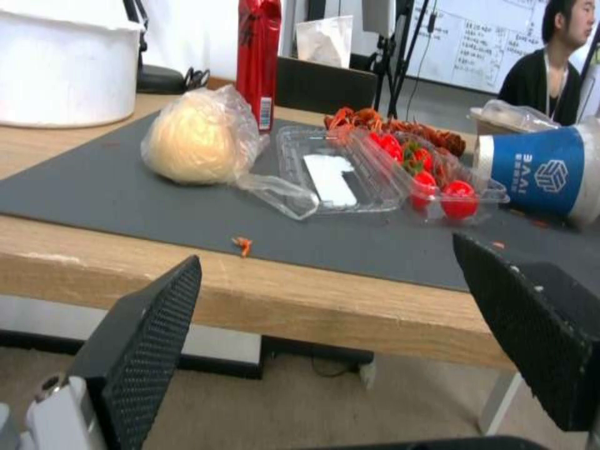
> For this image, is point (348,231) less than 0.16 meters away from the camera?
no
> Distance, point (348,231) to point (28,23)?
0.337 meters
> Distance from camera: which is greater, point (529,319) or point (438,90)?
point (438,90)
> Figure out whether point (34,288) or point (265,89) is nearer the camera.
point (34,288)
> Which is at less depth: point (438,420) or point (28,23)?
point (28,23)
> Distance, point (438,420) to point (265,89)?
1.124 meters
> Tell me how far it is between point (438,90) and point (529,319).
2.941 meters
